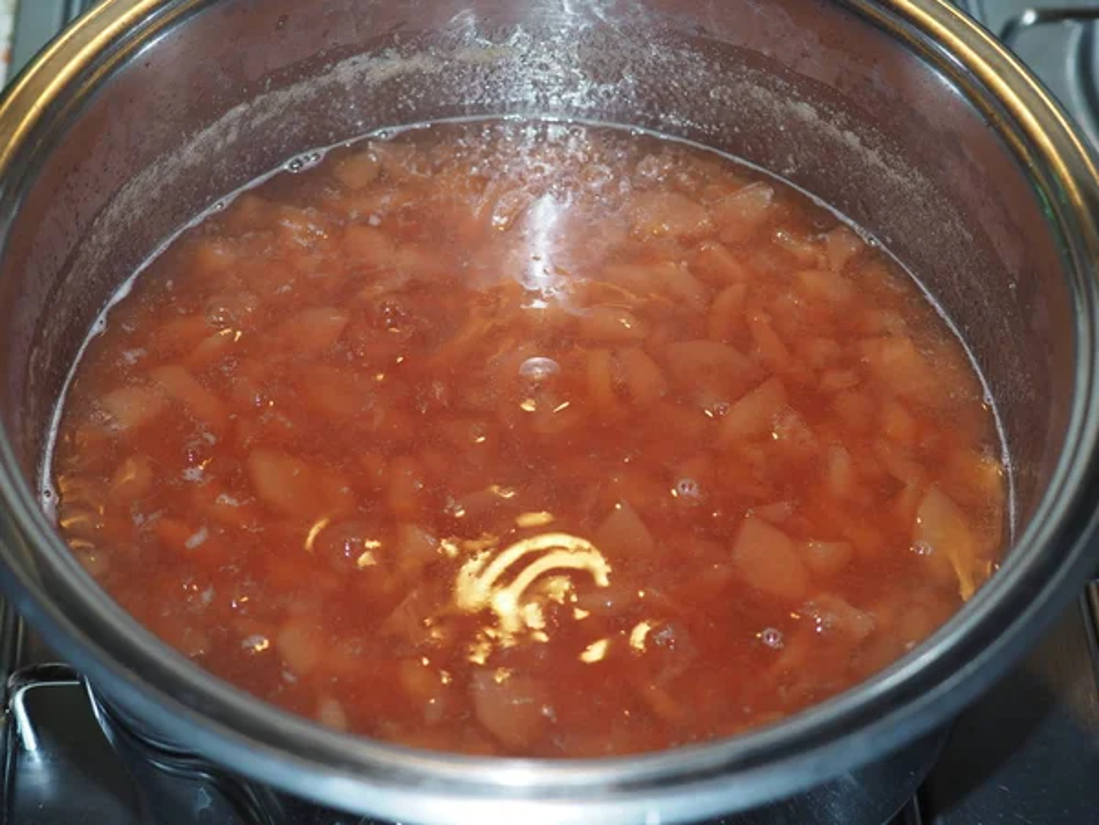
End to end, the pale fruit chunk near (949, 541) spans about 0.025m.
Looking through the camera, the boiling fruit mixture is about 0.491m away.
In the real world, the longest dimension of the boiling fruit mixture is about 0.223m.
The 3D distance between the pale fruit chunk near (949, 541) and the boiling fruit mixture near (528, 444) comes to 0.100m.
